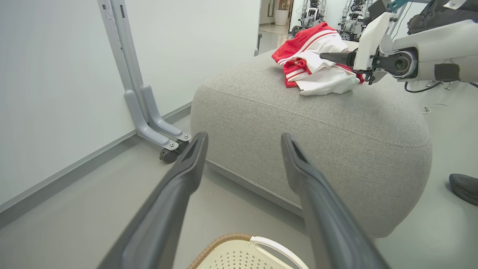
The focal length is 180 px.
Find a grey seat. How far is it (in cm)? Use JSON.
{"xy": [317, 123], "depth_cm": 34.7}
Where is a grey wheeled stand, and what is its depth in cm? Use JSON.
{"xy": [149, 119], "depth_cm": 74.5}
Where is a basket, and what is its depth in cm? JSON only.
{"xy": [257, 243], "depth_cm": 32.9}
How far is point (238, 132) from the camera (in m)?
0.425
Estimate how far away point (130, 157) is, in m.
0.693
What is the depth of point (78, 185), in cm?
57.6
